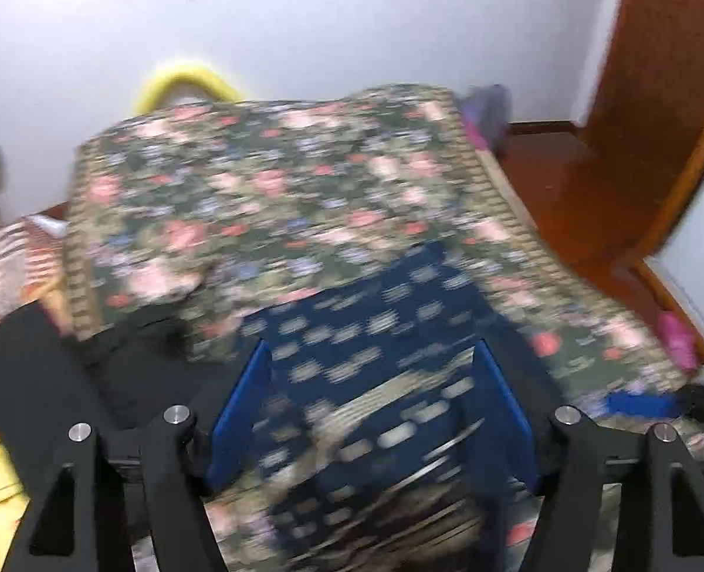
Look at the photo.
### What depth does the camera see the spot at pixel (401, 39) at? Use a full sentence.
Seen from the camera, the spot at pixel (401, 39) lies at a depth of 114.7 cm.

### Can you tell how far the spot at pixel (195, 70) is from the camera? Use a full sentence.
The depth at the spot at pixel (195, 70) is 98.6 cm.

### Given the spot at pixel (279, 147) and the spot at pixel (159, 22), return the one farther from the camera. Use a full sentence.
As for the spot at pixel (279, 147) and the spot at pixel (159, 22), the farther away is the spot at pixel (159, 22).

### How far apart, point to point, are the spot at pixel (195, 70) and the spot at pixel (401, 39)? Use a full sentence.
From the spot at pixel (195, 70) to the spot at pixel (401, 39) it is 78.2 cm.

